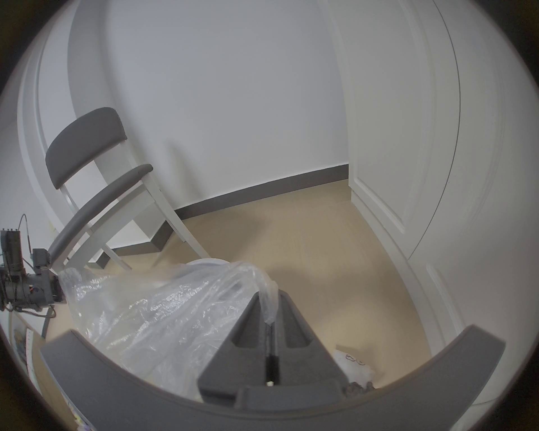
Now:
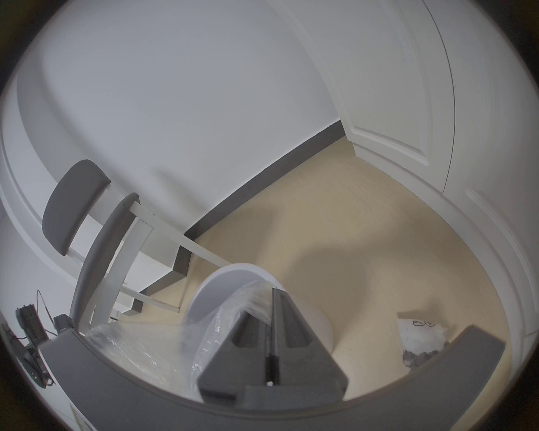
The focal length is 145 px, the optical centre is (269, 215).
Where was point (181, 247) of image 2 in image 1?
[166, 223]
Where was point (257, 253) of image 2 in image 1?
[234, 254]
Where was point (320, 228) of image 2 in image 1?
[296, 252]
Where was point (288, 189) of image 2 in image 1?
[282, 208]
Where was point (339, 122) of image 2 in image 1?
[347, 166]
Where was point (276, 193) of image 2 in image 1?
[270, 207]
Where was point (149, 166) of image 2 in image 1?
[166, 138]
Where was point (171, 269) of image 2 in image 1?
[149, 240]
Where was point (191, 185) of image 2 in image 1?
[197, 171]
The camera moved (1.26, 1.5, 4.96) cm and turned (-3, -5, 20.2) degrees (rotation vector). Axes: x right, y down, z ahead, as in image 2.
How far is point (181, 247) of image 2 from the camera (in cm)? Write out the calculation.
Same point in image 1: (166, 223)
Lens distortion: too large to triangulate
Estimated depth ~ 81.6 cm
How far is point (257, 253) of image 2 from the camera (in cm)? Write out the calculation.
Same point in image 1: (234, 254)
Lens distortion: small
Corrected for the turn = (234, 254) rotated by (3, 5, -20.2) degrees = (261, 253)
Parallax in x = 261 - 257 = 4 px, too small to triangulate
Estimated depth ~ 53.8 cm
